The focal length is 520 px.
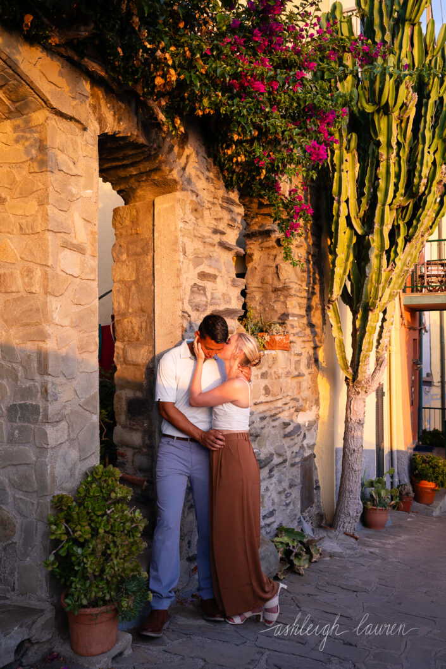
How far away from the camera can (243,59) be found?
3.31 metres

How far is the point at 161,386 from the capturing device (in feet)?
10.8

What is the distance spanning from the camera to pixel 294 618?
345cm

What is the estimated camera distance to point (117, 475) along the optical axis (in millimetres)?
2855

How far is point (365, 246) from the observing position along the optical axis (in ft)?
18.7

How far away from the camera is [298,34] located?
3738mm

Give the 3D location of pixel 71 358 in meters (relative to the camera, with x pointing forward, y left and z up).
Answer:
(2.79, 0.81, -0.13)

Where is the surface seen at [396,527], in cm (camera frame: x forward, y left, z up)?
(647, -214, -239)

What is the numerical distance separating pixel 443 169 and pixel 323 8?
9.60ft

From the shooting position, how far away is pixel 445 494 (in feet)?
25.8

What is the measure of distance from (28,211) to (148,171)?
3.93 feet

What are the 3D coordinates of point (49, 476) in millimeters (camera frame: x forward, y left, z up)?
(2619, 870, -710)

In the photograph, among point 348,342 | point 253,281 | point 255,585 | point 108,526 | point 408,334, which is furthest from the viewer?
point 408,334

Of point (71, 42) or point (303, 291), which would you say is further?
point (303, 291)

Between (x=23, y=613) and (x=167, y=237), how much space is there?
2449mm

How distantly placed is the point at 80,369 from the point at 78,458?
18.9 inches

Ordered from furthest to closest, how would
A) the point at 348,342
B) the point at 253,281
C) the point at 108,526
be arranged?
the point at 348,342
the point at 253,281
the point at 108,526

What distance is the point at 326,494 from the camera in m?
6.27

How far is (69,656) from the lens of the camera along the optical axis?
8.39ft

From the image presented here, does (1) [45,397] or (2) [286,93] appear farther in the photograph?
(2) [286,93]

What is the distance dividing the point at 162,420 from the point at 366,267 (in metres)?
3.10

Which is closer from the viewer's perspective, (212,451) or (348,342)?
(212,451)

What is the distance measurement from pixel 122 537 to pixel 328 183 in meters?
4.52
